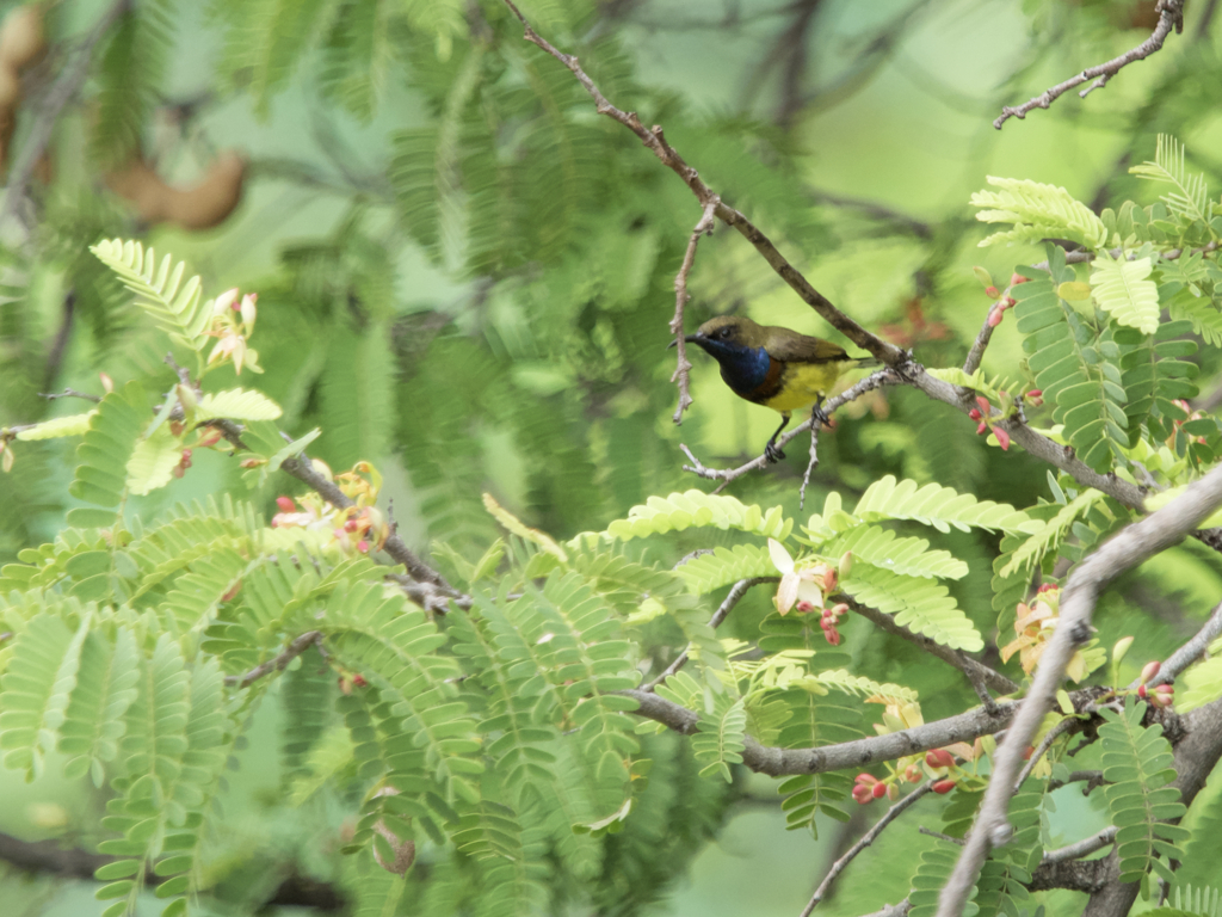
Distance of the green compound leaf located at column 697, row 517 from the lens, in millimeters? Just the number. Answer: 814
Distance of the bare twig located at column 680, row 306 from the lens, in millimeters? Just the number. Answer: 778
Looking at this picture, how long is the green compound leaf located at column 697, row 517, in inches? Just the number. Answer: 3.6
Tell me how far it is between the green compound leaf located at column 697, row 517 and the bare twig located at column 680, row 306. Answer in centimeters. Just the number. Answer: 11.0
